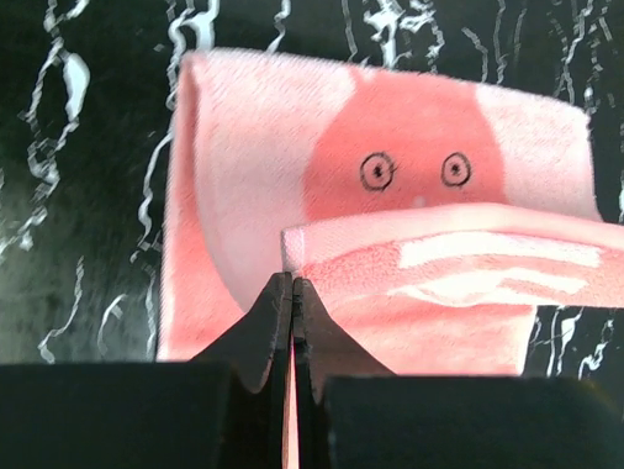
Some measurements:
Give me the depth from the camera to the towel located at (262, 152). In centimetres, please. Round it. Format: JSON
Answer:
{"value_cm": 23}
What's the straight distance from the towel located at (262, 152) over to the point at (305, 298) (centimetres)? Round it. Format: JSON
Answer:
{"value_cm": 12}
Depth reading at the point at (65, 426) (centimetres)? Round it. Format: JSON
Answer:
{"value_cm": 3}
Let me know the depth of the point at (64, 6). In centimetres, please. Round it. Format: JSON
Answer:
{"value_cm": 20}
